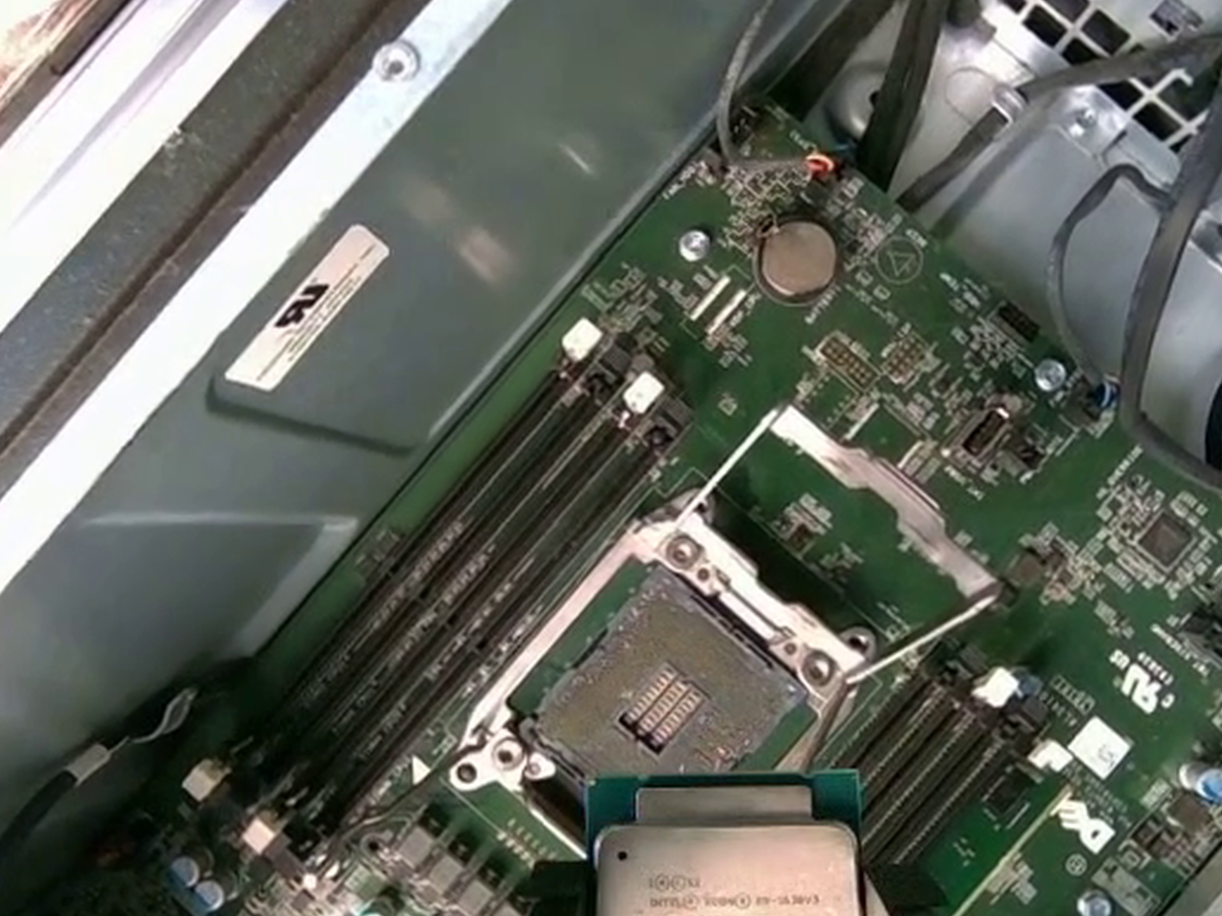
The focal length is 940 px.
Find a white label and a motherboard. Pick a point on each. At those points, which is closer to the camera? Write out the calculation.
White label: at (321, 295), depth ≈ 14.3 cm
Motherboard: at (791, 506), depth ≈ 25.0 cm
Depths: 14.3 < 25.0
Closer to the camera: white label
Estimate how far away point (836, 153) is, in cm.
23.3
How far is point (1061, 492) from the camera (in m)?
0.249
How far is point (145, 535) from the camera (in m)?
0.155
